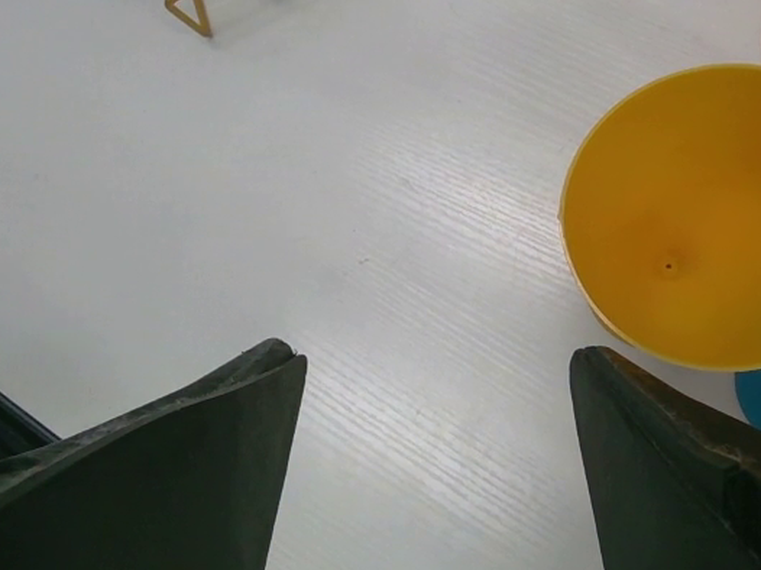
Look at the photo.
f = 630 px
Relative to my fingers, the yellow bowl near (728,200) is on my right.
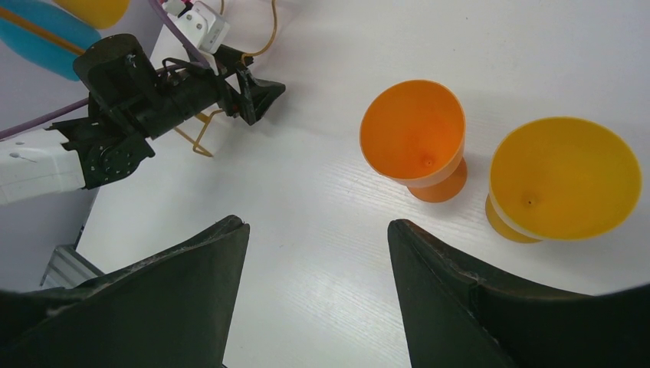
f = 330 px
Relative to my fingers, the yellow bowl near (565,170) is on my right.
